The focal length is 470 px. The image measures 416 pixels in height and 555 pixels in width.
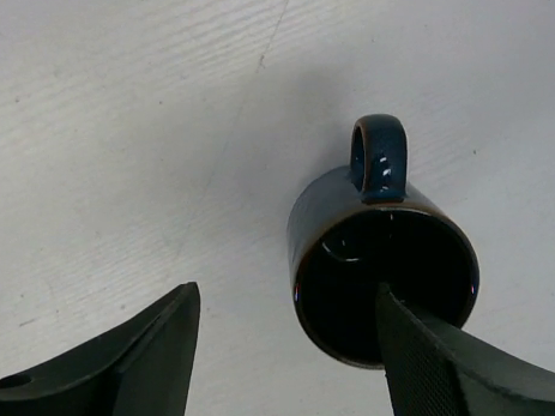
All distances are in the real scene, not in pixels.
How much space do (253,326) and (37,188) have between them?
0.126 meters

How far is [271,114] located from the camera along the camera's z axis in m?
0.216

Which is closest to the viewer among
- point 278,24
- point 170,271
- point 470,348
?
point 470,348

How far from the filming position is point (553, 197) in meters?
0.230

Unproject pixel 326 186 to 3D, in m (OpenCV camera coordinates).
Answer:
(0.020, -0.009, 0.193)

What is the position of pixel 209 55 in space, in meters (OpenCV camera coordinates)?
(-0.030, -0.066, 0.209)

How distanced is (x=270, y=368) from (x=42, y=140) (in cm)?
16.2

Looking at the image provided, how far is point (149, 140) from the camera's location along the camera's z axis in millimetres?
219

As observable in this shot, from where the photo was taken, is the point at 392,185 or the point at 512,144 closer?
the point at 392,185

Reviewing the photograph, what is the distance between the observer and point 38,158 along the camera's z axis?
221mm

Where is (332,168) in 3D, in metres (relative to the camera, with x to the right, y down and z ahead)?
(0.026, -0.019, 0.224)

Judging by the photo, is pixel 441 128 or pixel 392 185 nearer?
pixel 392 185

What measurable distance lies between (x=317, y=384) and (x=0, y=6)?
0.775 ft

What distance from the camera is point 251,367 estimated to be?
255 mm

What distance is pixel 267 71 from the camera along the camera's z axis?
211mm

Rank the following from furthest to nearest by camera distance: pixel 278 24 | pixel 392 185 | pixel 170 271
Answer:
pixel 170 271, pixel 278 24, pixel 392 185

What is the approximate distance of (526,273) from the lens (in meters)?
0.241

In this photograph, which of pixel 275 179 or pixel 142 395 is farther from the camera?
pixel 275 179

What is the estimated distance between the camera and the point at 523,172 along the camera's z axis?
0.226m

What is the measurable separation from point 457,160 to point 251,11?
4.58 inches

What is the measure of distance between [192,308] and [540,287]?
196 mm

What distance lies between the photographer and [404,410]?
0.356 feet

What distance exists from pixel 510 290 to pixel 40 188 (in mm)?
242
